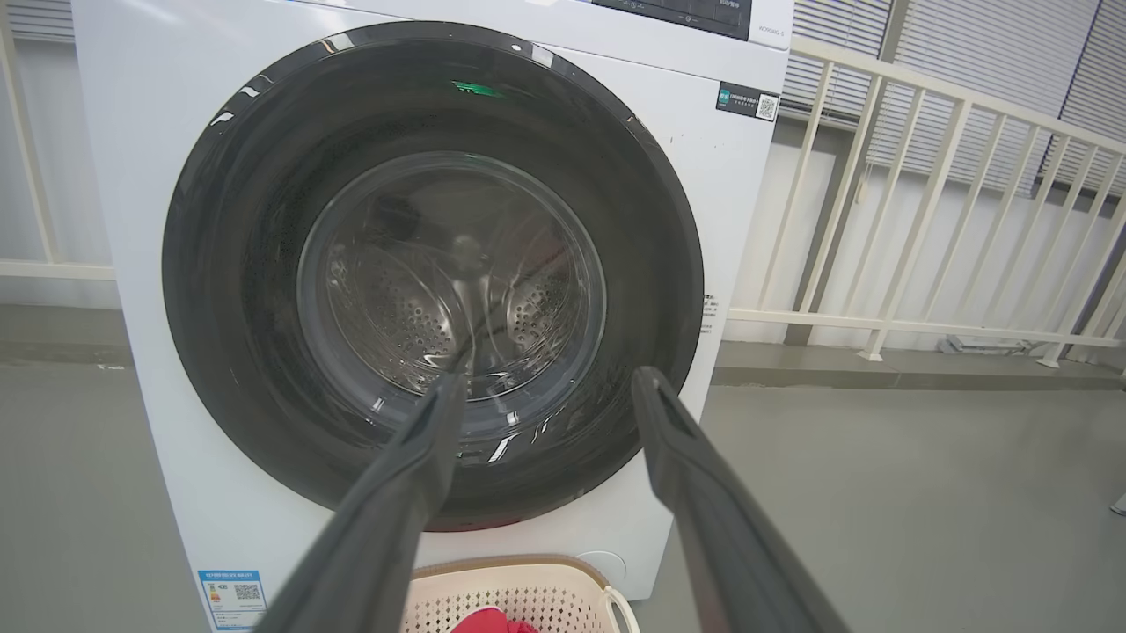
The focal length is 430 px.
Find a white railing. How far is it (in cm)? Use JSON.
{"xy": [1006, 319], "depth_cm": 187.3}
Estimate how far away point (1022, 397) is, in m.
1.701
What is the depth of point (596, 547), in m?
0.587
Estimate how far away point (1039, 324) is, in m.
1.911
